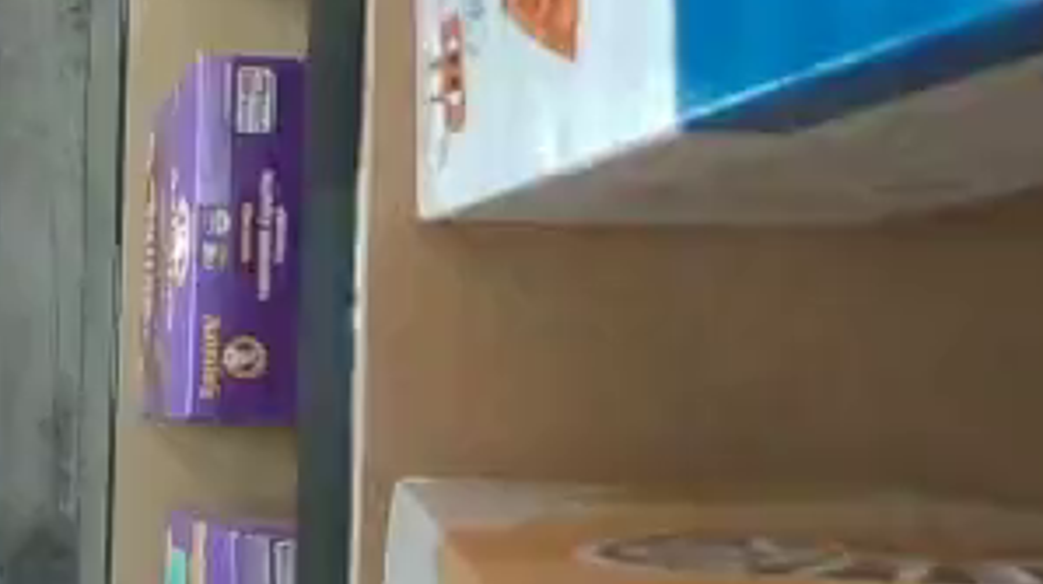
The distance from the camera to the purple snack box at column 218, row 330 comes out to 78 cm.
